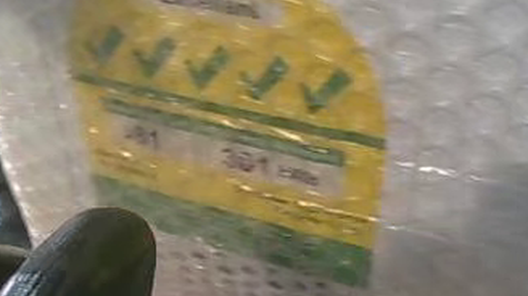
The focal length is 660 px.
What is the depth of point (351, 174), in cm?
15.2
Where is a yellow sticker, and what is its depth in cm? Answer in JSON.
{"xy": [231, 100], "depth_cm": 15.2}
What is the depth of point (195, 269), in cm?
19.6
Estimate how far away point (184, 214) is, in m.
0.18
